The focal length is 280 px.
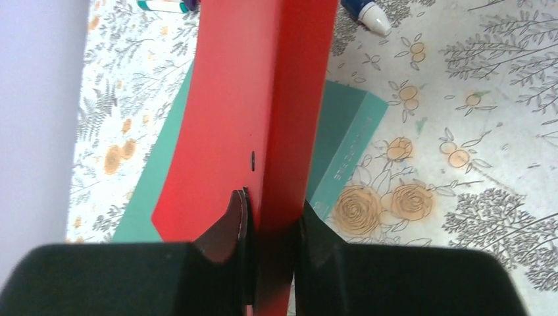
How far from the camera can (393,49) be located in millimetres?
228

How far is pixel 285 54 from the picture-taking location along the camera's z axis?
8.0 cm

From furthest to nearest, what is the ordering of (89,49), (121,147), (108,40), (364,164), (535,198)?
(89,49)
(108,40)
(121,147)
(364,164)
(535,198)

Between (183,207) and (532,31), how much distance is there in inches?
11.41

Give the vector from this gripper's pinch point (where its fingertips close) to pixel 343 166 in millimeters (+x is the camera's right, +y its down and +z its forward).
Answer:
(52, -15, 74)

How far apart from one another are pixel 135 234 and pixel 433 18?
37.8cm

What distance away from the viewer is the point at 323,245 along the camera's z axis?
7.9 centimetres

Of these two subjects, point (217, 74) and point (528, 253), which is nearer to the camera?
point (528, 253)

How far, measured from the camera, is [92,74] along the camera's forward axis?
49.5cm

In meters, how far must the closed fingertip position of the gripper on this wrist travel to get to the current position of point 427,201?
0.116

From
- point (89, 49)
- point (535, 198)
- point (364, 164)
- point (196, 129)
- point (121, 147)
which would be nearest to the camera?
point (535, 198)

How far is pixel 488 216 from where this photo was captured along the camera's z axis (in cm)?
17.8

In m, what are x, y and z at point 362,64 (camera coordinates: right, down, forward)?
(0.069, -0.082, 0.239)

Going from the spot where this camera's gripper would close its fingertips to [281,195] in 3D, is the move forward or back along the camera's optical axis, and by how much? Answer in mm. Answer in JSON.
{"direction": "back", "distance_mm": 53}

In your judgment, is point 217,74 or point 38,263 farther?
point 217,74

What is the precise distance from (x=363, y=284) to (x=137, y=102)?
438 mm

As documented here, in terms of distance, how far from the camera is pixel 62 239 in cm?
48.0

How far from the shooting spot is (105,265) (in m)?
0.032

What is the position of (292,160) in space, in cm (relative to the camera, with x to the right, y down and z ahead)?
(0.4, 0.0, 9.4)

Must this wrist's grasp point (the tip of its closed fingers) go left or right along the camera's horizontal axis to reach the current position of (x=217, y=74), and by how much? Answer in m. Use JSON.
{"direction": "left", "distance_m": 0.043}

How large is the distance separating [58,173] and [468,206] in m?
0.607

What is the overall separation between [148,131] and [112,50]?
20.6 centimetres

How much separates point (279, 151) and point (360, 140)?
14.6 cm

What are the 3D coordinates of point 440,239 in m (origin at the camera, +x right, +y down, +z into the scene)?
(0.108, 0.053, 0.189)

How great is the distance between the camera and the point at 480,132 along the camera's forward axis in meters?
0.187

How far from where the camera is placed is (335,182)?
22.4 cm
